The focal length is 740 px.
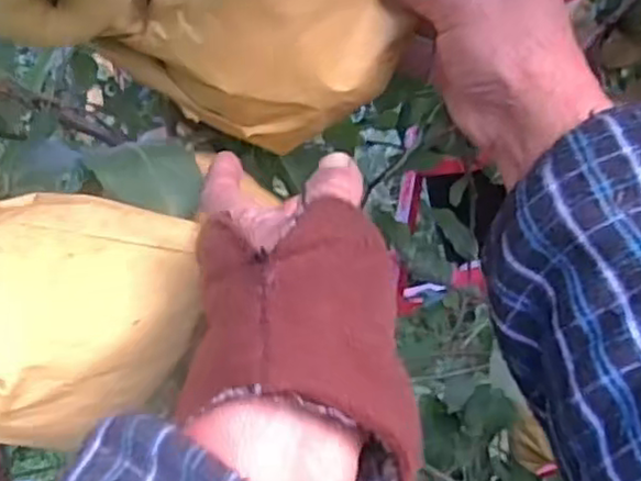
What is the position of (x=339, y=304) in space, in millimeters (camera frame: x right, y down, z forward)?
(4, 18, 207)

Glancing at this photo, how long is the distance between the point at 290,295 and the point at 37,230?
0.298 feet

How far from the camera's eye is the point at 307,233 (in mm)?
219

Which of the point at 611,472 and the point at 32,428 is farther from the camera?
the point at 32,428

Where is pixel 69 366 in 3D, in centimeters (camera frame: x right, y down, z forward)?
(-8.6, 4.3, 24.5)

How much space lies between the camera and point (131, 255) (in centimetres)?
25.8

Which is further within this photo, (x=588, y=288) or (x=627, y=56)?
(x=627, y=56)

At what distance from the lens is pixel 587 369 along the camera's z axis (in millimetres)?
240

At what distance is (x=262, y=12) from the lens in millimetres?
293

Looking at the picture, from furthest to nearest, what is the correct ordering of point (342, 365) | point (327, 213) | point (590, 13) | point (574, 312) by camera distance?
point (590, 13) > point (574, 312) > point (327, 213) > point (342, 365)

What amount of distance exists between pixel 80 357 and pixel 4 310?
3.3 centimetres

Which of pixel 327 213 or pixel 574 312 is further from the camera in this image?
pixel 574 312

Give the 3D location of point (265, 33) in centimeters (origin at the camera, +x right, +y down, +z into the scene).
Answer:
(-2.3, -8.4, 29.8)

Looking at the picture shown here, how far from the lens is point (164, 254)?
26.6 cm

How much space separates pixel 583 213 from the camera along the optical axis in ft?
0.799

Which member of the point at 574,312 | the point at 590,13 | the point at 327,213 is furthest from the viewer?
the point at 590,13

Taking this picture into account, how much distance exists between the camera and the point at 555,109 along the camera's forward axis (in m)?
0.286

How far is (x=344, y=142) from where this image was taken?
999mm

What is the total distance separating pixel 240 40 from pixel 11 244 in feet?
0.414

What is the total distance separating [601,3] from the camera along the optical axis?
82.1cm

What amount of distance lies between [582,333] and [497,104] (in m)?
0.099

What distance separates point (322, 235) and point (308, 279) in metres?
0.015

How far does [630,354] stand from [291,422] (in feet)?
0.344
